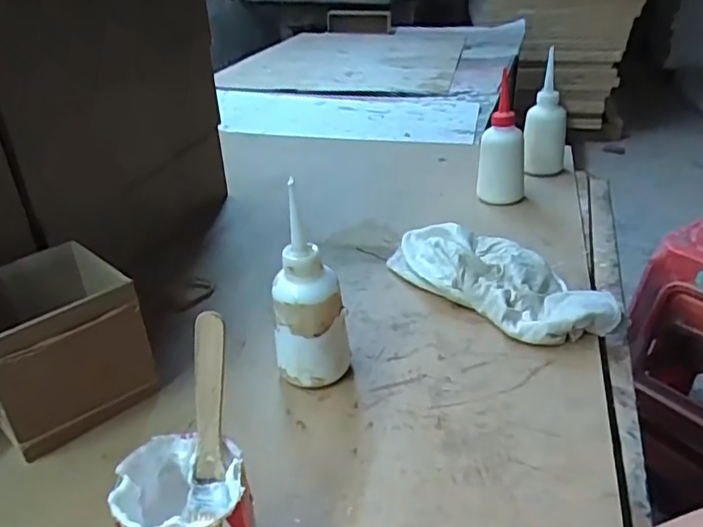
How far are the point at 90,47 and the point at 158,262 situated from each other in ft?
0.721

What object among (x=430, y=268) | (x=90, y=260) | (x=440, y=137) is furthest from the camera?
(x=440, y=137)

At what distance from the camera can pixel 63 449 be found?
0.436 meters

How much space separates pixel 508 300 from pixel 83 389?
372 millimetres

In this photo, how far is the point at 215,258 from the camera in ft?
2.261

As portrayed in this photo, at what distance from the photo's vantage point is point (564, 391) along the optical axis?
466mm

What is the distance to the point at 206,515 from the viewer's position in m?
0.338

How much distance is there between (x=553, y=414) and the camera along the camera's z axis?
0.444 meters

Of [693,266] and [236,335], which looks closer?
[236,335]

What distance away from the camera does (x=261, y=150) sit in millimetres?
986

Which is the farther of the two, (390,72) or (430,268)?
(390,72)

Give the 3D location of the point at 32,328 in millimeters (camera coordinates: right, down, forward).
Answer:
(-219, 45, 398)

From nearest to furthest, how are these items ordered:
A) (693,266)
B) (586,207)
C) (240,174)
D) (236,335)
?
(236,335) < (586,207) < (240,174) < (693,266)

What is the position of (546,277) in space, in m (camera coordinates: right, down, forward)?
(0.191, 0.014, 0.568)

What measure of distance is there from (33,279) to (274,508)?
0.946 ft

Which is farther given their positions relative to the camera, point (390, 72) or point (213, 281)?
point (390, 72)

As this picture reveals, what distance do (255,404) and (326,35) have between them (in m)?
2.221

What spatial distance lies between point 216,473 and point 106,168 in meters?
0.385

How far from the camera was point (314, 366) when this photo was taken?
47.3 cm

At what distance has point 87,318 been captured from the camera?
423 millimetres

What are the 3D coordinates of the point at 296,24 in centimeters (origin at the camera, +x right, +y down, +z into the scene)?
(-24.3, -105.1, 255.4)

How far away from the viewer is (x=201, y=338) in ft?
1.092

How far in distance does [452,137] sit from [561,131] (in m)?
0.568
